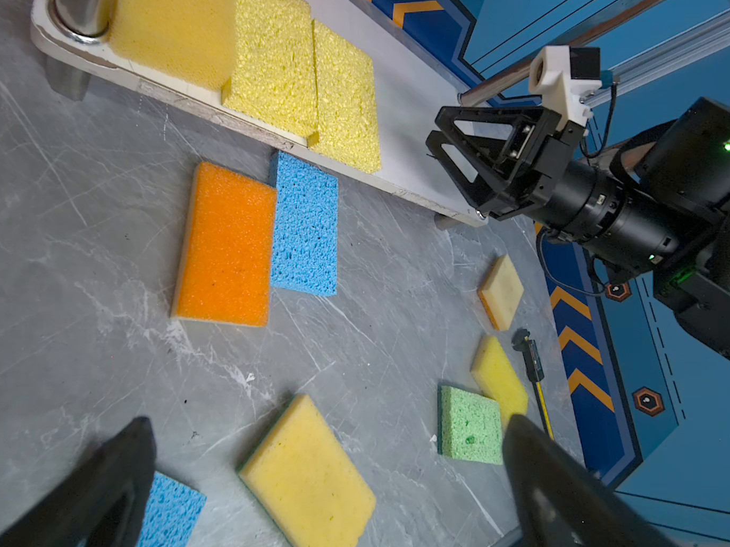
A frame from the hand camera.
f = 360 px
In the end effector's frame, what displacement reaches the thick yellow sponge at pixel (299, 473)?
left: 2.2 cm / down: 18.8 cm / forward: 10.5 cm
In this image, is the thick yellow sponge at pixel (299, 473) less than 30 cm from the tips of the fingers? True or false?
true
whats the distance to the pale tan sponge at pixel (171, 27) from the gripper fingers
22.4 cm
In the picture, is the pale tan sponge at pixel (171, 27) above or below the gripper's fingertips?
above
